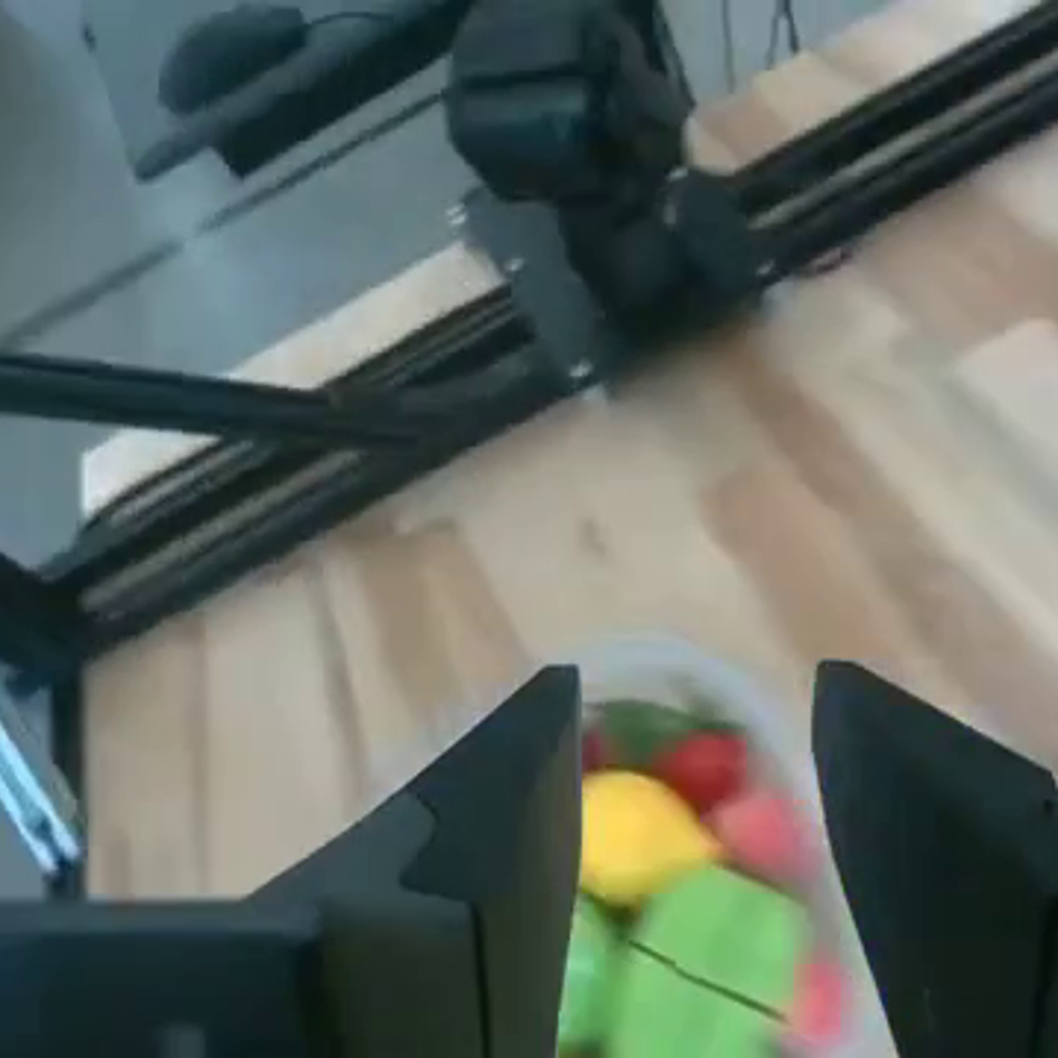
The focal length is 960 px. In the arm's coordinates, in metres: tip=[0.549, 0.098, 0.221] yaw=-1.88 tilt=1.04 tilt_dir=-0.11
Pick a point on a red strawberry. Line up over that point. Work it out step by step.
Red strawberry: at (700, 765)
Spot straight below the gripper: (897, 1045)
Offset right in the image ≈ -0.045 m
Offset up in the image ≈ 0.079 m
Image right, in the arm's axes = (cos(yaw), sin(yaw)) = (cos(-1.88), sin(-1.88)) = (-0.304, -0.953)
Image up, in the arm's axes = (-sin(yaw), cos(yaw)) = (0.953, -0.304)
Move = offset right · image right + offset up · image up = -0.045 · (-0.304, -0.953) + 0.079 · (0.953, -0.304) = (0.089, 0.019) m
New position = tip + move = (0.549, 0.098) + (0.089, 0.019) = (0.638, 0.117) m
Distance to move = √(0.089² + 0.019²) = 0.091 m
Lined up already (within 0.02 m)? 0.091 ≥ 0.02, so no
